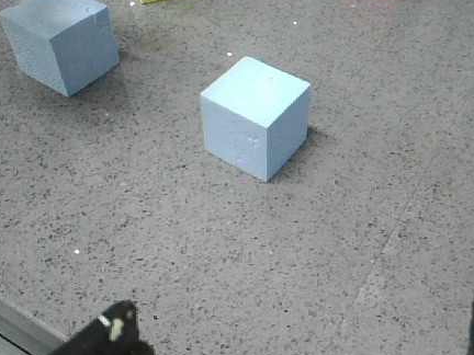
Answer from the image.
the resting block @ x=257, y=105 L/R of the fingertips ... left
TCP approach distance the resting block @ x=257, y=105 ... 28.2 centimeters
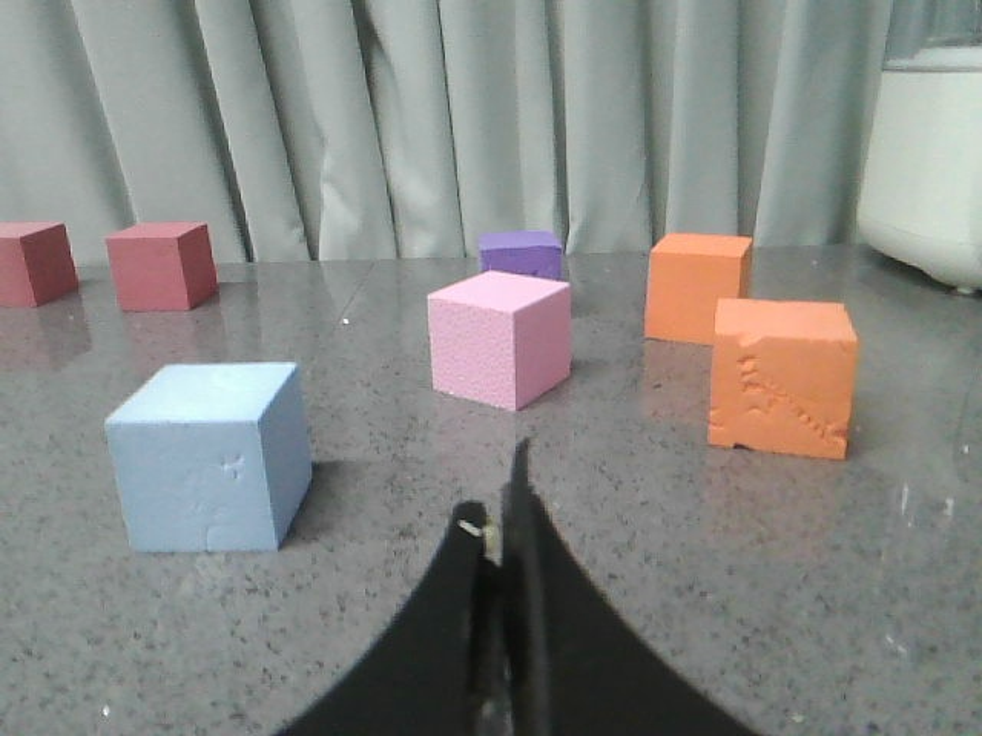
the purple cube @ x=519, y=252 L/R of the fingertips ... right
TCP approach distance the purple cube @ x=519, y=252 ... 43.8 centimeters
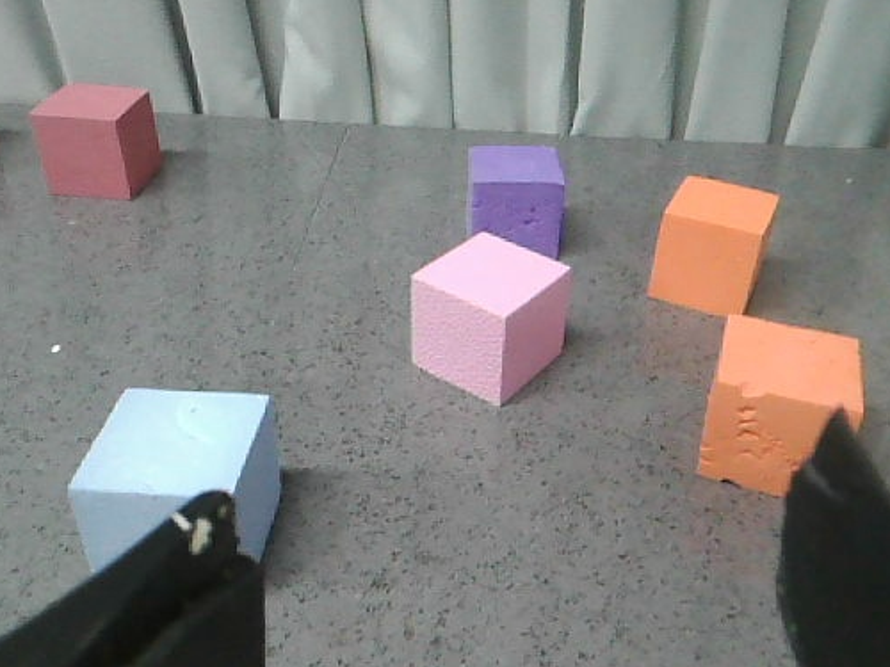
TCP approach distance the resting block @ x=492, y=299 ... 31.3 centimeters
